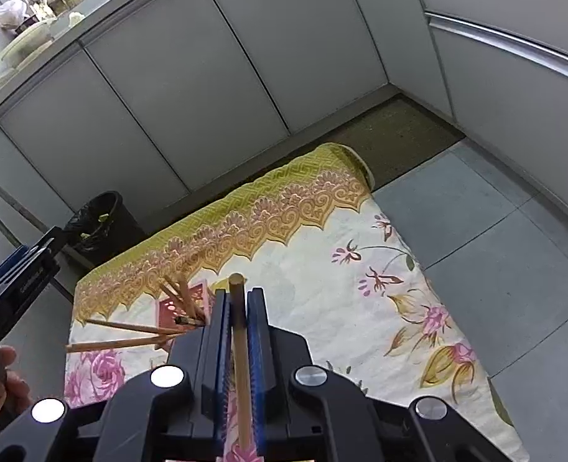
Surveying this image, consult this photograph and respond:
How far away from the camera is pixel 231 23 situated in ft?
3.304

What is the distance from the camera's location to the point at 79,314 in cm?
67.8

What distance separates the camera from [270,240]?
613 millimetres

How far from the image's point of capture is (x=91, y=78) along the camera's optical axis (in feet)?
3.231

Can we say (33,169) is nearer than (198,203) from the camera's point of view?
Yes

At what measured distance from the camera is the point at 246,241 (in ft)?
2.082

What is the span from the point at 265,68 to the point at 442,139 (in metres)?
0.590

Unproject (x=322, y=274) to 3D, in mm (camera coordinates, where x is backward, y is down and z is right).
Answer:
(-522, 60, 53)

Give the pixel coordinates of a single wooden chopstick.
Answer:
[241,357]

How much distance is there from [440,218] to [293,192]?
435mm

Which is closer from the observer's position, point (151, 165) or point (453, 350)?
point (453, 350)

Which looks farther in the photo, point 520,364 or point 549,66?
point 520,364

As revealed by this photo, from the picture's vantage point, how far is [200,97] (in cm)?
112.4

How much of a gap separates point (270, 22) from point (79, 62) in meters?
0.593

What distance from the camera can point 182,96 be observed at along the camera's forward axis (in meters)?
1.103

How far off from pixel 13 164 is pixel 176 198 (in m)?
0.589

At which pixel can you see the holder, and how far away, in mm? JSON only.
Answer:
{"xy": [168, 312], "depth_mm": 462}

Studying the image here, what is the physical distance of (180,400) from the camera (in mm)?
71

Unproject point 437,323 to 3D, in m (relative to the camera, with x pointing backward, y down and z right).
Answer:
(-0.397, 0.104, 0.173)
